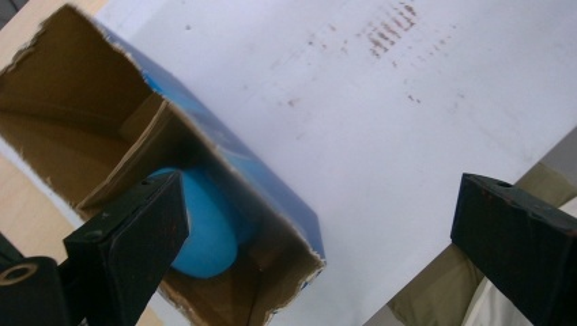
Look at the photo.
> Compute the depth of the spot at pixel (545, 80) in camera coordinates. Tell me briefly.
The spot at pixel (545, 80) sits about 34.9 centimetres away.
> Calculate the distance from the spot at pixel (545, 80) to the spot at pixel (342, 154). Tell me briefly.
About 25.6 centimetres, straight-line.
> Camera-to-spot at pixel (268, 121) range? Tell me briefly.
About 35.4 centimetres.
> If I'm looking through this camera, how far away is the spot at pixel (342, 154)? Tell me briefly.
I'd estimate 35.4 centimetres.
> What distance separates the spot at pixel (52, 235) from the camera? Tell me briefly.
Estimated at 36.9 centimetres.
> Estimate the distance that separates the spot at pixel (346, 230) and the spot at pixel (52, 235). Tell me briefly.
Around 36.8 centimetres, point to point.
